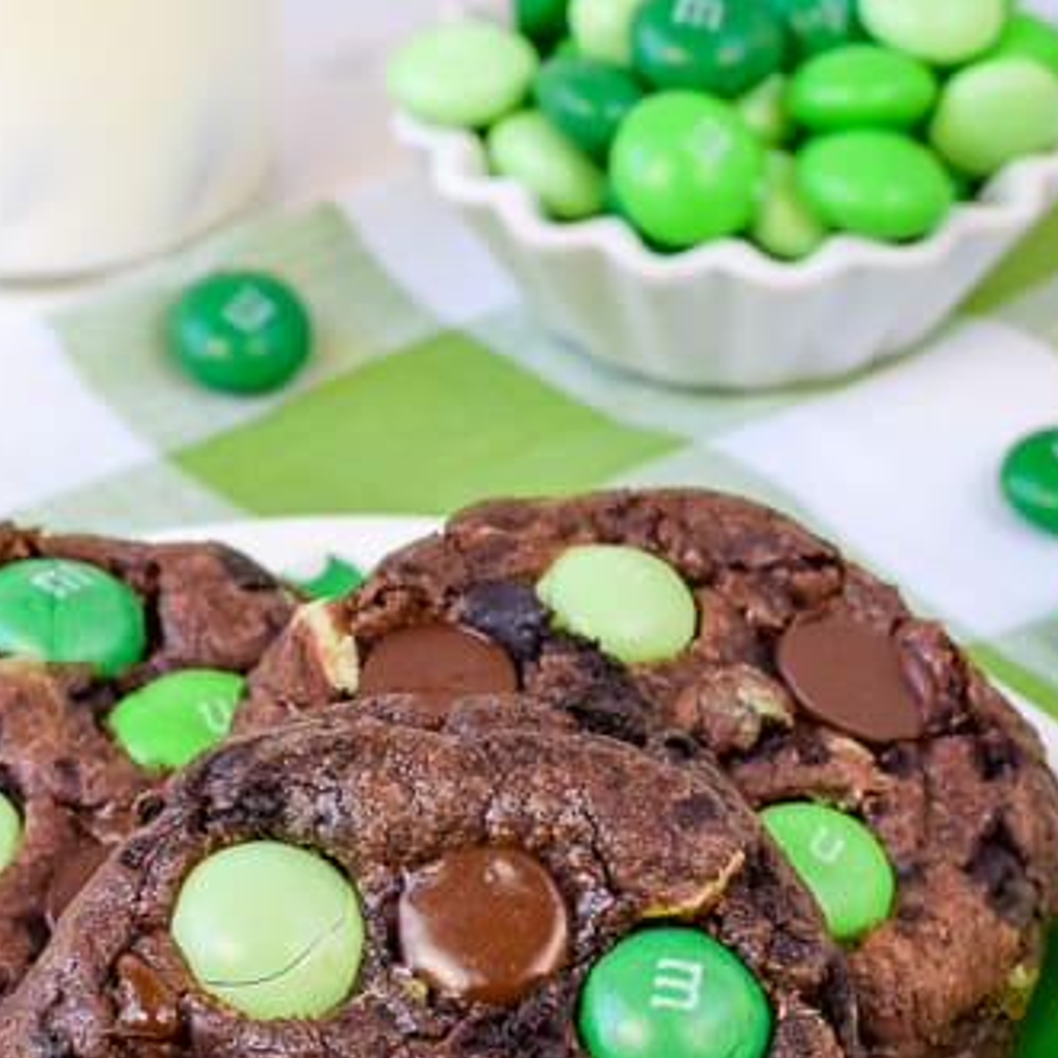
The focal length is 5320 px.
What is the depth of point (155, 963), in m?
0.365
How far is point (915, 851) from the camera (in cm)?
39.4
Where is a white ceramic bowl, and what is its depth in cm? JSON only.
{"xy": [743, 282], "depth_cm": 48.8}
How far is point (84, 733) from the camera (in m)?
0.405
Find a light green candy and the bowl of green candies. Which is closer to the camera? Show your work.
Light green candy: pixel (270, 931), depth ≈ 36.3 cm
Bowl of green candies: pixel (749, 129), depth ≈ 48.8 cm
Comparison: 36.3 < 48.8
Closer: light green candy
